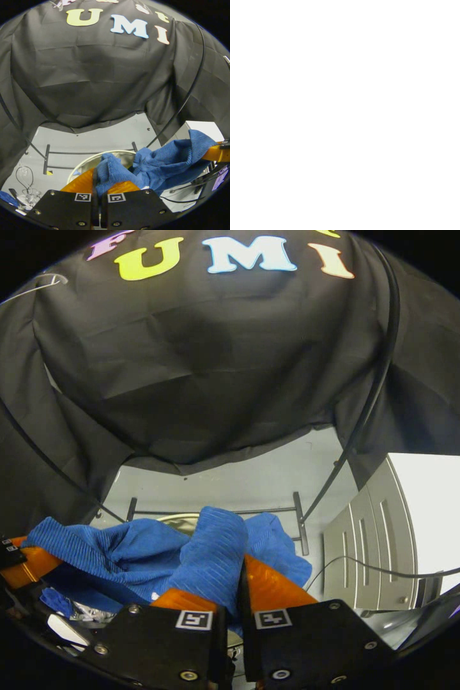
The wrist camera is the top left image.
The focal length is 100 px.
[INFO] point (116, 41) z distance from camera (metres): 0.514
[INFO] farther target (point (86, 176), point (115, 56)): point (115, 56)
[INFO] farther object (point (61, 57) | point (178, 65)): point (178, 65)
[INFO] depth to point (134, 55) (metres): 0.602
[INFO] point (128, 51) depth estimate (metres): 0.581
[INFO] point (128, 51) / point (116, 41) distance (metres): 0.120
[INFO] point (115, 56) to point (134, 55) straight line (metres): 0.139
